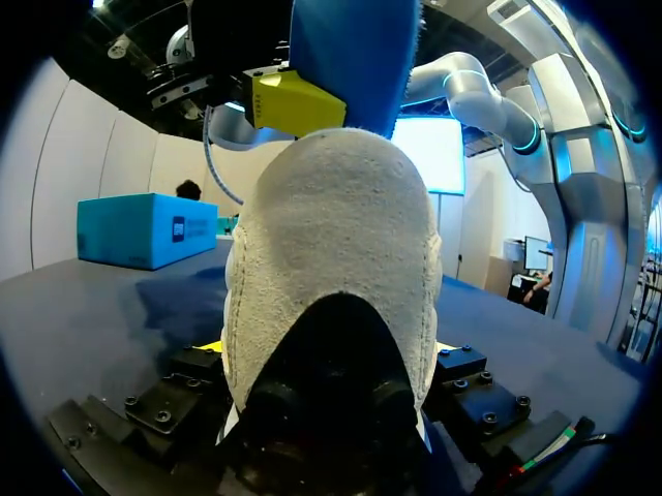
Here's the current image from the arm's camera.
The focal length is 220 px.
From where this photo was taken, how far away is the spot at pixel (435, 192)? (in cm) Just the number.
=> 146.5
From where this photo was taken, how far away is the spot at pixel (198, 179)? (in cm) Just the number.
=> 232.1
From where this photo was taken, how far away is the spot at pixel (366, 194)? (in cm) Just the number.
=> 6.5
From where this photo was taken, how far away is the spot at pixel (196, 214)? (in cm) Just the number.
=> 47.9
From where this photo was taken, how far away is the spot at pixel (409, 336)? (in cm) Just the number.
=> 6.6
